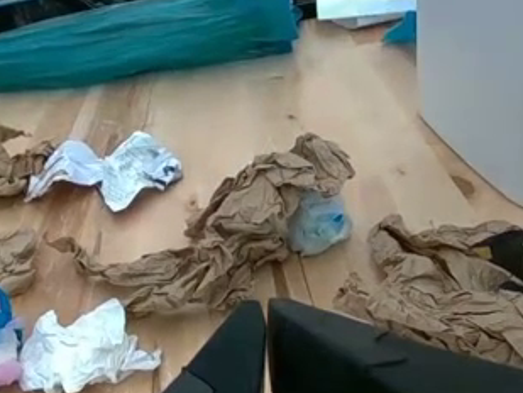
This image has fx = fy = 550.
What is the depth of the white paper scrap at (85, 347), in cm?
30.8
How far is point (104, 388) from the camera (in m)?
0.285
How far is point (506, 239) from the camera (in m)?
0.289
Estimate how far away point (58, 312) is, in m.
0.340
